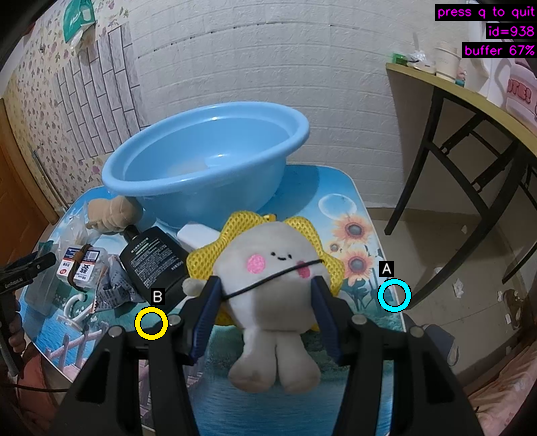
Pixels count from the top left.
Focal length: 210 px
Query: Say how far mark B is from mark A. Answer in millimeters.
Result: 225
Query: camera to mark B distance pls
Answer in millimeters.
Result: 151
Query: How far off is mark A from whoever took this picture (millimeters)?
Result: 156
